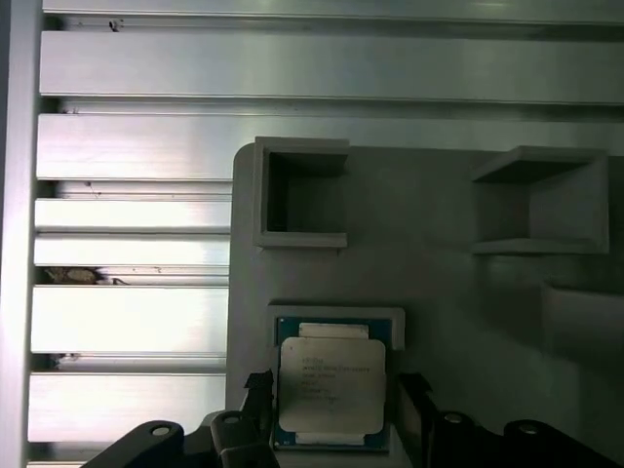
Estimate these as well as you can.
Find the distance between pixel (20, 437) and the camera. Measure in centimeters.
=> 17.1 cm
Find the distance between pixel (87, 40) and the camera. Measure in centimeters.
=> 17.8 cm
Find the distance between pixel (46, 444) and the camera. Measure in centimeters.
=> 17.3 cm
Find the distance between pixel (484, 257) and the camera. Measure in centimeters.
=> 17.1 cm
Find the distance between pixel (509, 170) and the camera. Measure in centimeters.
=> 15.2 cm
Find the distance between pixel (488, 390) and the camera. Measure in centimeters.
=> 17.0 cm
